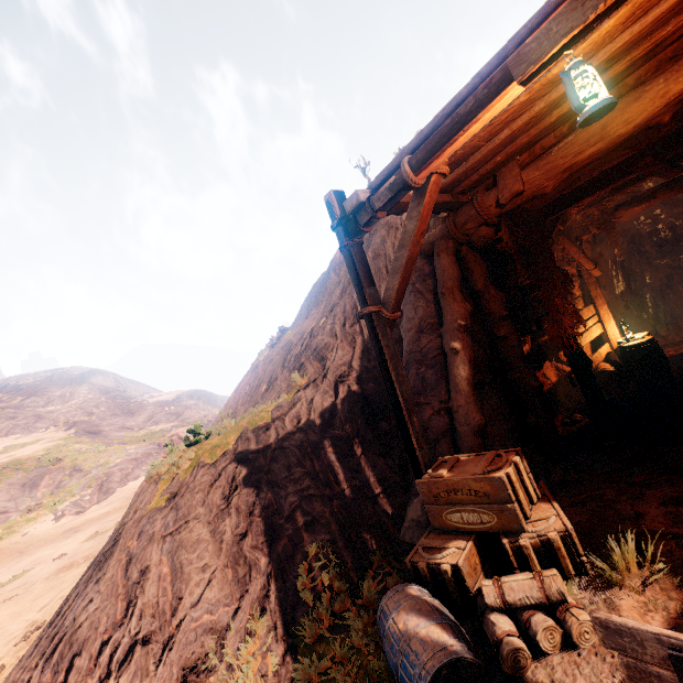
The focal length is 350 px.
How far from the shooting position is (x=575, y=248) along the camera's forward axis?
8.12 meters

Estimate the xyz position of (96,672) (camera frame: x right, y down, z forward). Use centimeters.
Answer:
(-273, 369, 391)

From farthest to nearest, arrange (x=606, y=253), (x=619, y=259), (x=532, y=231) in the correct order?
(x=619, y=259), (x=606, y=253), (x=532, y=231)

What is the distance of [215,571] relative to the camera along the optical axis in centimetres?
462

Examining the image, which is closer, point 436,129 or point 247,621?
point 436,129

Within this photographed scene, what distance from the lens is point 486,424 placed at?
484cm

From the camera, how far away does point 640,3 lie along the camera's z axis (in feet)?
9.23

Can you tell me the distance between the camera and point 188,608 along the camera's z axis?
4.30 meters

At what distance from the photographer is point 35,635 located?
7.78 meters

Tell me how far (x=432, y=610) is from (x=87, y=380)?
80404mm

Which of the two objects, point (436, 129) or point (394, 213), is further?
point (394, 213)

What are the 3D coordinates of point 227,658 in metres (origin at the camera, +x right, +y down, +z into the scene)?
(-1.24, 3.46, 3.84)

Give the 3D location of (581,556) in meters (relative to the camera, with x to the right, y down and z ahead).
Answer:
(2.27, 2.04, 3.33)

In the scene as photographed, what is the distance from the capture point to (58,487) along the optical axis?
29604 millimetres

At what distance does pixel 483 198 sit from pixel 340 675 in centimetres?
614

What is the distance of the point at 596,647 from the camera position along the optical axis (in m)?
2.74

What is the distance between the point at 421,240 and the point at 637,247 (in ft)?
48.8

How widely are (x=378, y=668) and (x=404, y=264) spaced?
411cm

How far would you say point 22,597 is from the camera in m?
11.6

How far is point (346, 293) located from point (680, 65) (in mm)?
7165

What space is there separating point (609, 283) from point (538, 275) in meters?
6.09

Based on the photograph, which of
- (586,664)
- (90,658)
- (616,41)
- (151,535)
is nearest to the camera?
(586,664)

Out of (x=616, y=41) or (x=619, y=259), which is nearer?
(x=616, y=41)
